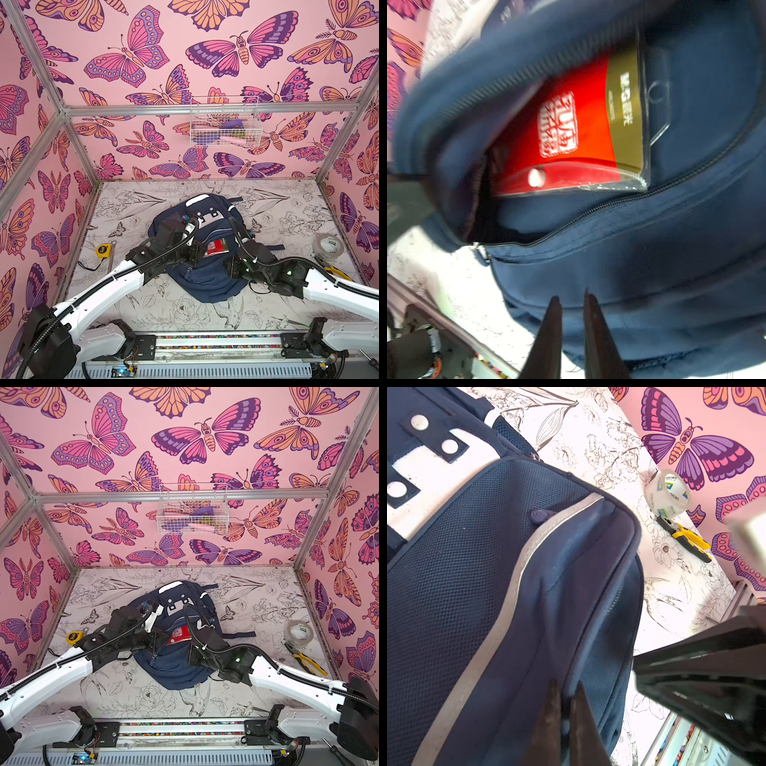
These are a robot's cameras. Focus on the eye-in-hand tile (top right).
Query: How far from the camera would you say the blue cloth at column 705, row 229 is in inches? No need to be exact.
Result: 4
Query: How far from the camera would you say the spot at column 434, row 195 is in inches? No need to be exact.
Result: 4
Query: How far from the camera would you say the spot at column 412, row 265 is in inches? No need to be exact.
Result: 18
